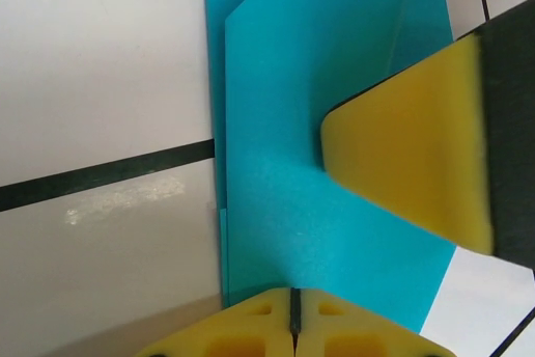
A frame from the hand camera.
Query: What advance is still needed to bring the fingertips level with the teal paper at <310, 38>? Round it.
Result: Looks like 4 centimetres.
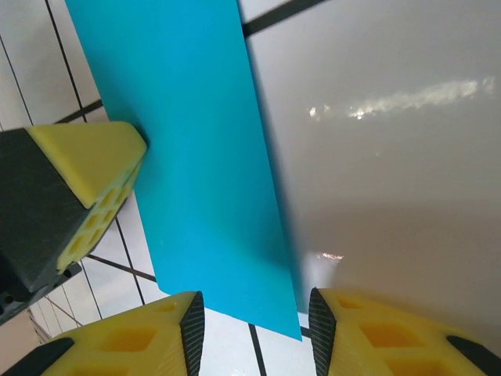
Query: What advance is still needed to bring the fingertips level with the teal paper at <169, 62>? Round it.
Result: Looks like 5 centimetres.
